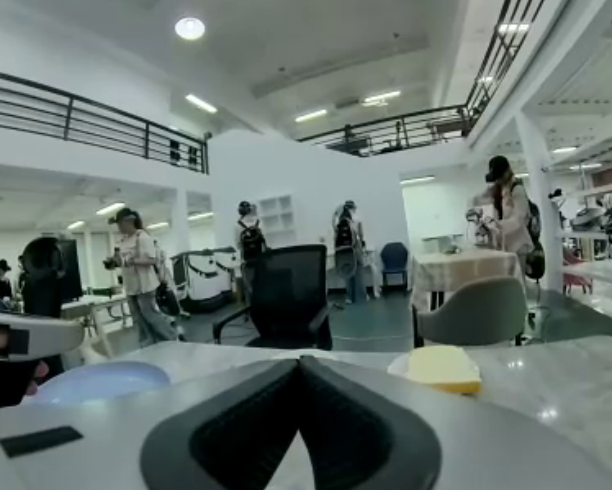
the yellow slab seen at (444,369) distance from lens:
0.33 meters
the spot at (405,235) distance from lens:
3.82 meters
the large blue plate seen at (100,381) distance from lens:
0.38 meters
